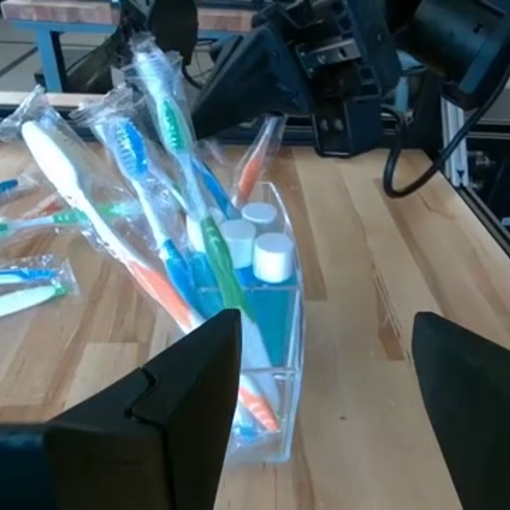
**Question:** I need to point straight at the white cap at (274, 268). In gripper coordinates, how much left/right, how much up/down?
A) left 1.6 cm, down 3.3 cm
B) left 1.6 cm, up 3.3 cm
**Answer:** A)

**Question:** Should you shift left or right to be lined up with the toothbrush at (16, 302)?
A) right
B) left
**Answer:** B)

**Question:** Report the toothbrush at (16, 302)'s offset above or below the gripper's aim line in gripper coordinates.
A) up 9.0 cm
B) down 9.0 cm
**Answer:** B)

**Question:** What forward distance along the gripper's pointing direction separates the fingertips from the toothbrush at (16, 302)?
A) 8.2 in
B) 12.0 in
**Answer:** A)

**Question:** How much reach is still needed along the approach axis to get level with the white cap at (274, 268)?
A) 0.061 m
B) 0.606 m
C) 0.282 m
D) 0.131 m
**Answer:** D)

